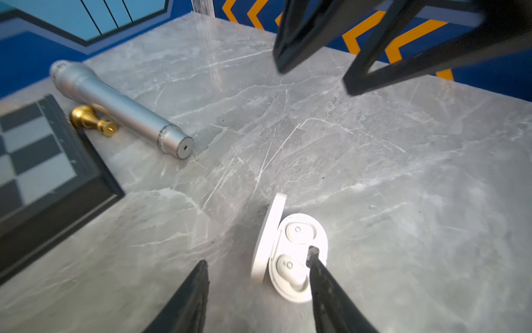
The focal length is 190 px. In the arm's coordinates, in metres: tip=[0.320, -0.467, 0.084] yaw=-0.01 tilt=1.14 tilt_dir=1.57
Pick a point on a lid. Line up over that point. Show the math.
Lid: pixel (272, 219)
Going straight down, the gripper lands at: (258, 289)
Offset right in the image: about 0.011 m
Offset up in the image: about 0.033 m
Image right, in the arm's axes = (cos(yaw), sin(yaw)) = (cos(-0.01), sin(-0.01)) = (1.000, -0.010)
Image up, in the arm's axes = (-sin(yaw), cos(yaw)) = (0.010, 1.000)
Move = offset right * image right + offset up * image up = 0.011 * (1.000, -0.010) + 0.033 * (0.010, 1.000) = (0.011, 0.033) m
New position = tip + move = (0.320, -0.467) + (0.011, 0.033) = (0.331, -0.434) m
Length of the move = sqrt(0.011^2 + 0.033^2) = 0.035 m
Lined up to begin with (within 0.02 m)? 0.035 >= 0.02, so no
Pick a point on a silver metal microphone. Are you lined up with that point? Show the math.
Silver metal microphone: pixel (76, 80)
Going straight down, the gripper lands at: (258, 289)
Offset right in the image: about -0.231 m
Offset up in the image: about 0.209 m
Image right, in the arm's axes = (cos(yaw), sin(yaw)) = (cos(-0.01), sin(-0.01)) = (1.000, -0.010)
Image up, in the arm's axes = (-sin(yaw), cos(yaw)) = (0.010, 1.000)
Move = offset right * image right + offset up * image up = -0.231 * (1.000, -0.010) + 0.209 * (0.010, 1.000) = (-0.229, 0.211) m
New position = tip + move = (0.320, -0.467) + (-0.229, 0.211) = (0.091, -0.256) m
Length of the move = sqrt((-0.229)^2 + 0.211^2) = 0.311 m
Lined up (within 0.02 m)? 0.311 >= 0.02, so no
